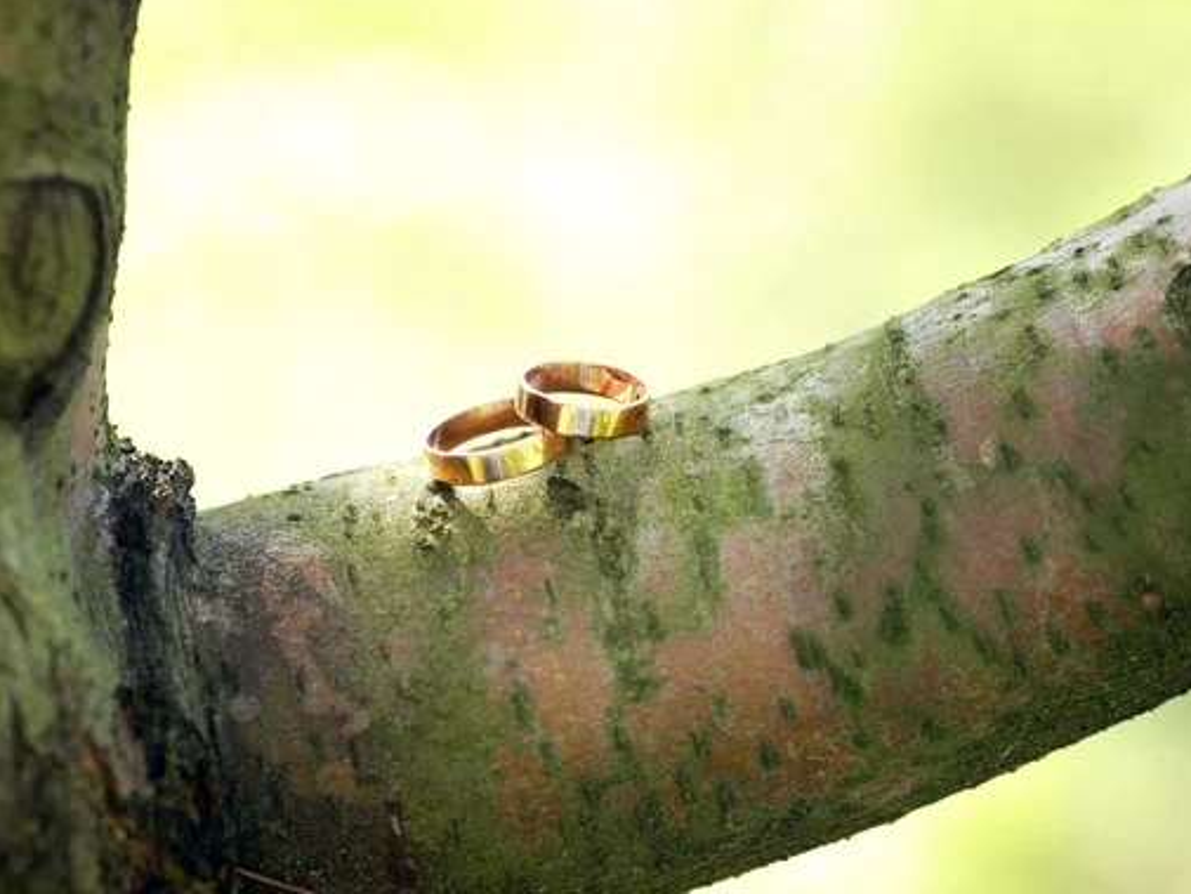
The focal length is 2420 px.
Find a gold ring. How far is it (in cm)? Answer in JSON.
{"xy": [489, 456], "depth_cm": 37.5}
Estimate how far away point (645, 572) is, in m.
0.35
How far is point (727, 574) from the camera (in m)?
0.35
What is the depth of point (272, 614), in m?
0.35
